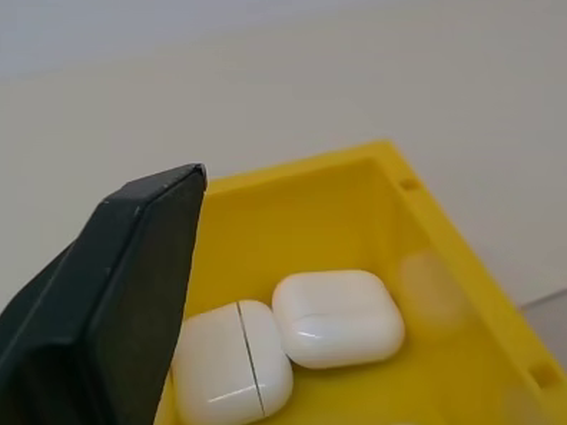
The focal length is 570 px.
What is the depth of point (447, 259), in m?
0.174
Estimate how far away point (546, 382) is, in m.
0.137
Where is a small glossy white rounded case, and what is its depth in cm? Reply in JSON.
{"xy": [337, 318], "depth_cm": 21.1}
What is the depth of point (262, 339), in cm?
20.8
